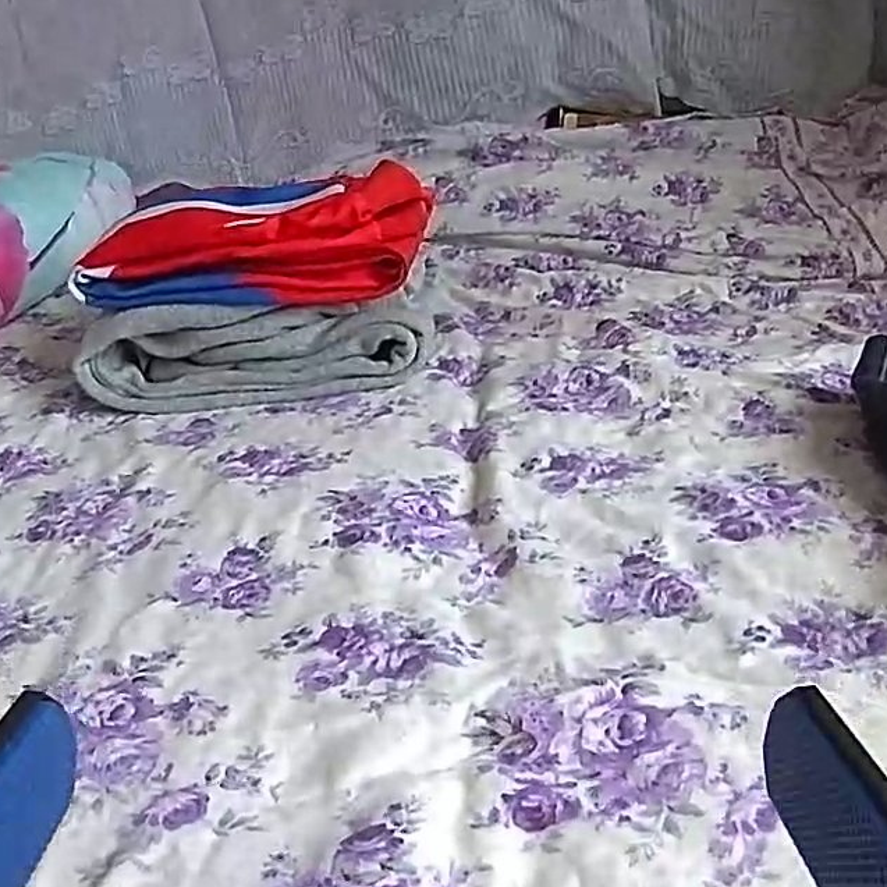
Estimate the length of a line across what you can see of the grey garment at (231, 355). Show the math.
Physical span ≈ 22.7 cm
Edges: (75, 362), (435, 347)
Span in the image = √((435 - 75)² + (362 - 347)²) = 360 px
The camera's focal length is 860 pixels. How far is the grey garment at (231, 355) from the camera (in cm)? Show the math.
Distance = focal length · physical span / span in the image = 860 · 22.7 / 360 = 54.2 cm
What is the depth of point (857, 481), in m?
0.36
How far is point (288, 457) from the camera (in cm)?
43.1
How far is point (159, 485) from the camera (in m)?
0.42
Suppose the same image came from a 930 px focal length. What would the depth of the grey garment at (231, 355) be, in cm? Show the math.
Distance = focal length · physical span / span in the image = 930 · 22.7 / 360 = 58.6 cm
